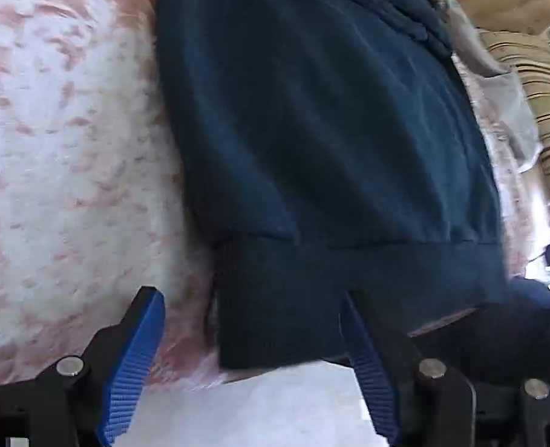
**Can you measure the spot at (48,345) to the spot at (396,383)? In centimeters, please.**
Just about 9.9 centimeters.

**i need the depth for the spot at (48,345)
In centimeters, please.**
Somewhere near 9.6 centimeters.

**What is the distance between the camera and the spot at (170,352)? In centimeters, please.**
12.6 centimeters, roughly.

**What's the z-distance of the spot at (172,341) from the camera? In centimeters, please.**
Roughly 12.6 centimeters from the viewpoint.

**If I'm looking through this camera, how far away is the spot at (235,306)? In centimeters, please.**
Roughly 13.1 centimeters.

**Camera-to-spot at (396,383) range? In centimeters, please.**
7.4 centimeters from the camera.

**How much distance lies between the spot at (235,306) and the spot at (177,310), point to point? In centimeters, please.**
2.1 centimeters or so.

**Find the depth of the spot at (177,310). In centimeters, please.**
12.9 centimeters from the camera.

